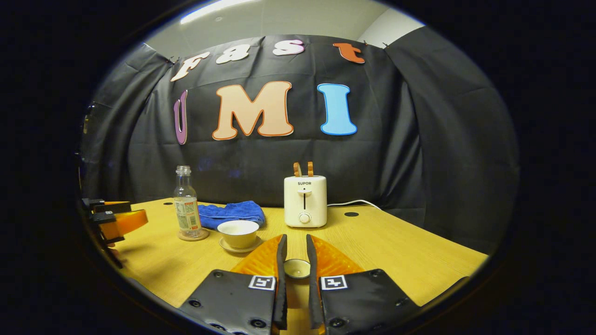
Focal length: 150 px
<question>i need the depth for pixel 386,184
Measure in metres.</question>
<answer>0.612</answer>
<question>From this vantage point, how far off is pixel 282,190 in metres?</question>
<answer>0.668</answer>
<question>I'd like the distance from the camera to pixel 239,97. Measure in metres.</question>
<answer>0.605</answer>
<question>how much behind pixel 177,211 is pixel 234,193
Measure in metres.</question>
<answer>0.415</answer>
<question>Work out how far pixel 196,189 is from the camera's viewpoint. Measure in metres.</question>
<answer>0.667</answer>
